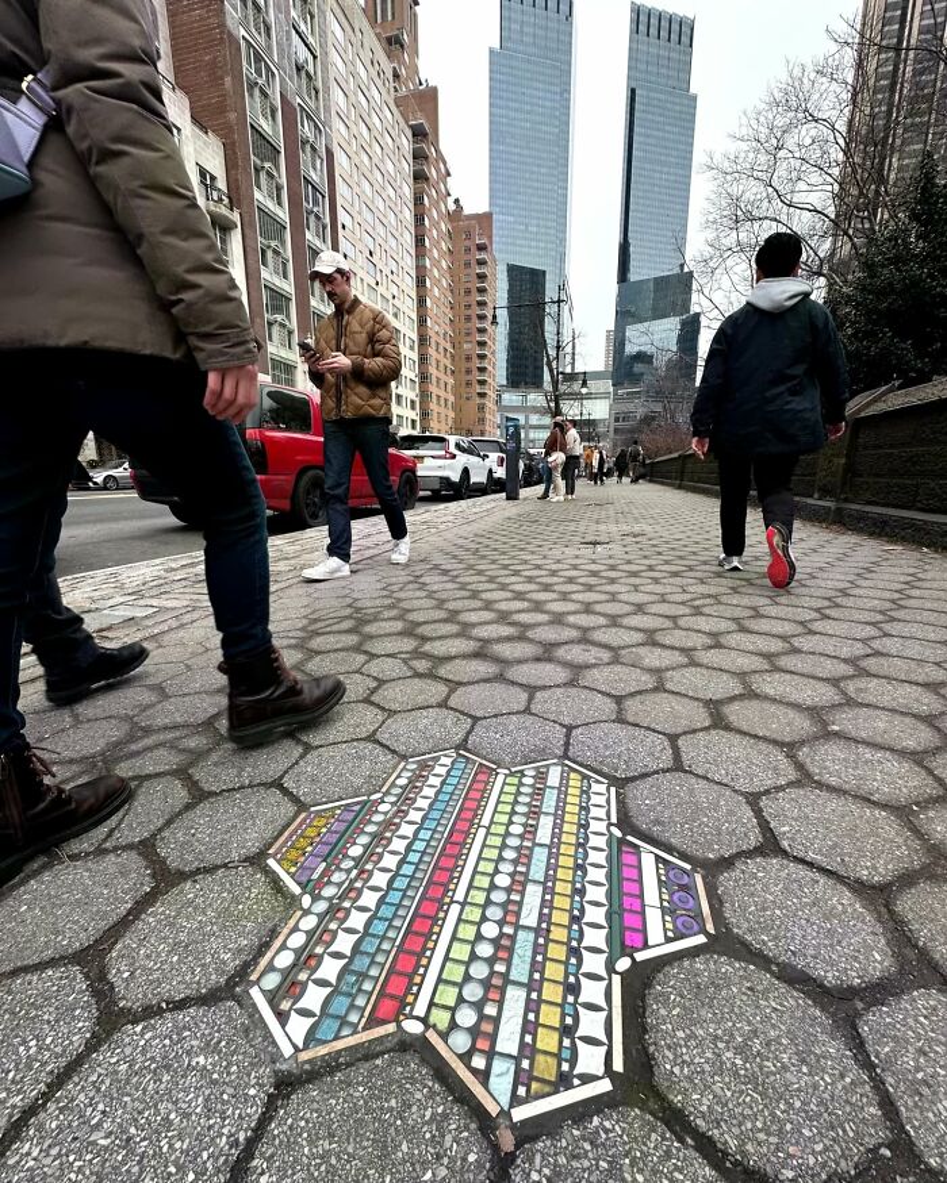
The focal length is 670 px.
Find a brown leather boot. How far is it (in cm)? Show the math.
Location: (273, 698)
Opposite edges: (227, 701), (344, 692)
Size in the image = sqrt((344 - 227)**2 + (701 - 692)**2) = 117 px
Actual size ~ 25.0 cm
Distance from the camera = focal length * actual size / size in the image = 670 * 25.0 / 117 = 143.2 cm
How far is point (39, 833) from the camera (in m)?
1.117
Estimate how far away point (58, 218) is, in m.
1.041
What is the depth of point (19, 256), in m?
1.024
